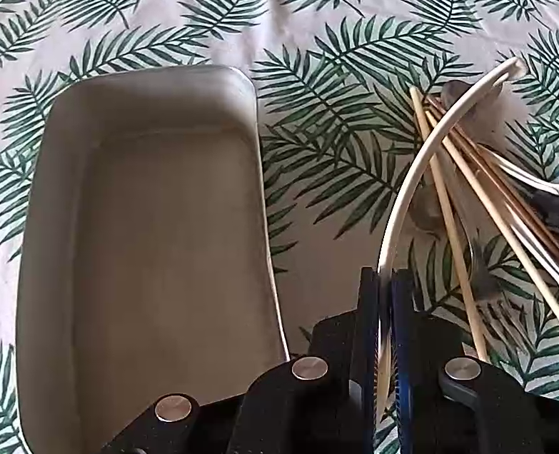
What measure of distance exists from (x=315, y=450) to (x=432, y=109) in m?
0.266

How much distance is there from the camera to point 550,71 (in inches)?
12.74

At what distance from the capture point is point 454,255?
243 mm

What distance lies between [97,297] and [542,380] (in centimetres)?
25.4

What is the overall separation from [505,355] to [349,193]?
0.134 m

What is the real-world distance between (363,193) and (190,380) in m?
0.148

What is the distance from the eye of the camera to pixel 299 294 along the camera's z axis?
0.236 m

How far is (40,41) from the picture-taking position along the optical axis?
32.8 centimetres

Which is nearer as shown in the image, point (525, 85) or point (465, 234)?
point (465, 234)

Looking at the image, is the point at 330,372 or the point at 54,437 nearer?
the point at 330,372

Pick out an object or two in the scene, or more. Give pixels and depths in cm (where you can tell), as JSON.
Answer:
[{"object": "long grey rectangular tray", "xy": [51, 230], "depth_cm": 21.4}, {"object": "thin curved cream plastic spoon", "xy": [407, 190]}]

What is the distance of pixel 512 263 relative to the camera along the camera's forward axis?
0.242 metres

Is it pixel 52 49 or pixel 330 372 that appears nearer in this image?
pixel 330 372

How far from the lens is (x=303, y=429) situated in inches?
2.95

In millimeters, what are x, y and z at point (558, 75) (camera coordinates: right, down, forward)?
(248, -135, 320)

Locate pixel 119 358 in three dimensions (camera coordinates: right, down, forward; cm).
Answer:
(-8.8, 7.0, 21.7)

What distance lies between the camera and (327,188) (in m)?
0.266

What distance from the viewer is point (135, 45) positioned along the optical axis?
0.324 m
